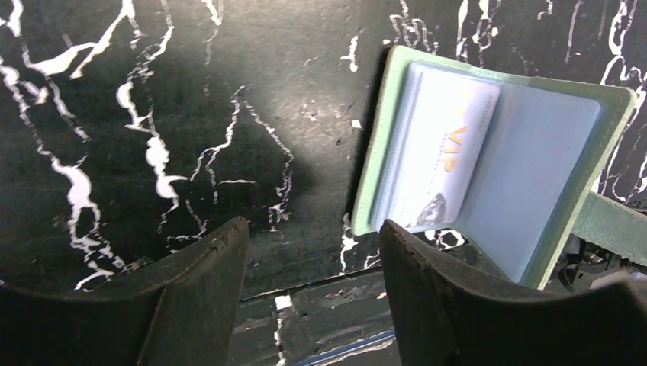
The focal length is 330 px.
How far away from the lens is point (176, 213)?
0.156 meters

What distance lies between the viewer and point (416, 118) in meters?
0.177

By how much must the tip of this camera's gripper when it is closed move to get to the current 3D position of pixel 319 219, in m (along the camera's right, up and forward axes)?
(0.003, -0.002, 0.039)

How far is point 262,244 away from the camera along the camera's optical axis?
18.1 centimetres

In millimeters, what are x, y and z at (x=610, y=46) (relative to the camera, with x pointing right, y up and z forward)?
(205, 97, 228)

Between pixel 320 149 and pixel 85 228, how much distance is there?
0.114 metres

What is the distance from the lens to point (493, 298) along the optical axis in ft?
0.191

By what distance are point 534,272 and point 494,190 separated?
50 mm

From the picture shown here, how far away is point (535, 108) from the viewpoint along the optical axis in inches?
6.73

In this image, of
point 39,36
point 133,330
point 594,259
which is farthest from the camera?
point 594,259

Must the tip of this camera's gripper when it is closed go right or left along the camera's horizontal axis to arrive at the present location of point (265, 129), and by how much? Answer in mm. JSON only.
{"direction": "left", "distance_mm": 23}

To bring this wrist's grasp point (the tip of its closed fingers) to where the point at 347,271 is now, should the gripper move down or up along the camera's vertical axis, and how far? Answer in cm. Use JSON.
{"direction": "down", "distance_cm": 3.7}

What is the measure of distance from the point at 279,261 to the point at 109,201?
0.091 meters

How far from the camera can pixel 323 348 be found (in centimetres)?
23.2

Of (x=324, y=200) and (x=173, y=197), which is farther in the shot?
(x=324, y=200)

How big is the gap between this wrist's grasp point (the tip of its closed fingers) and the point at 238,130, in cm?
5.6

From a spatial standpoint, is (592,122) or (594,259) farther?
(594,259)

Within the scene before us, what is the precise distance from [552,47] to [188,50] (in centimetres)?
21.9

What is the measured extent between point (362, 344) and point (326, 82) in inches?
7.56

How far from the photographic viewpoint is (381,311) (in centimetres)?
24.3

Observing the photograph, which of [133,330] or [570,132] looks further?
[570,132]

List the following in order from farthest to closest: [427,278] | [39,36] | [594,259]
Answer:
[594,259]
[39,36]
[427,278]

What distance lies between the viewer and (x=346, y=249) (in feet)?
0.671

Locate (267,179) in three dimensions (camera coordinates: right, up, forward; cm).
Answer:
(-2.5, 0.3, 16.8)

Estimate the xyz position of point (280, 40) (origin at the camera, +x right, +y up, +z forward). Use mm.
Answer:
(-16, 64, 145)

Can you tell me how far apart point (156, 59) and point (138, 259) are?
0.093m

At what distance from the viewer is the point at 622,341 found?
0.035 metres
